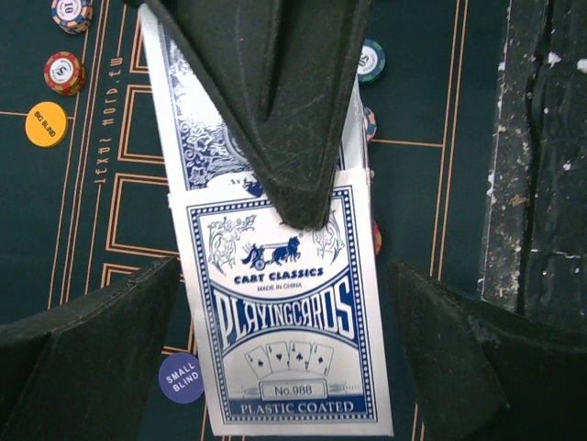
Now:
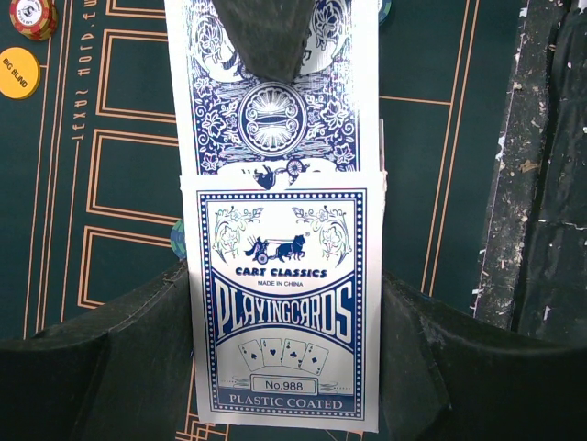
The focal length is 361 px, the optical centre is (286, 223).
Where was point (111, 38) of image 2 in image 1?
[134, 92]
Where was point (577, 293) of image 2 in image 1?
[573, 318]
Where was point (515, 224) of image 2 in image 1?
[509, 254]
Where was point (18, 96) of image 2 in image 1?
[47, 144]
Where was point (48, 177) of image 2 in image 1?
[70, 218]
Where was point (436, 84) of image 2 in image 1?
[428, 129]
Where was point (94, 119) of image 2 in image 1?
[116, 164]
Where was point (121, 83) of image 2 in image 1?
[142, 131]
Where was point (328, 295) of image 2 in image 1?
moved
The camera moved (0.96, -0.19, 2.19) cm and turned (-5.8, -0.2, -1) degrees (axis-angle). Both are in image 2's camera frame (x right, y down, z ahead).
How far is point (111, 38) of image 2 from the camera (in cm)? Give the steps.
In image 1: (134, 92)
Lens distortion: small
With the camera's turn undone = (134, 92) rotated by (5.8, 0.2, 1) degrees = (132, 46)
Shift in x = 132 - 111 = 21 px
Pixels from centre = 132 - 286 = -154 px
Depth = (focal length * move right - pixels from centre * move ahead) / shift = (361 * 0.96 - (-154) * 2.19) / 21 = (346.56 - (-337.26)) / 21 = 683.82 / 21 = 32.6 cm
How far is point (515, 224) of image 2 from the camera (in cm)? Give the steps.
In image 1: (509, 254)
Lens distortion: small
With the camera's turn undone = (509, 254) rotated by (5.8, 0.2, 1) degrees = (510, 221)
Shift in x = 510 - 515 = -5 px, too small to triangulate
Depth by eye ~ 29.9 cm
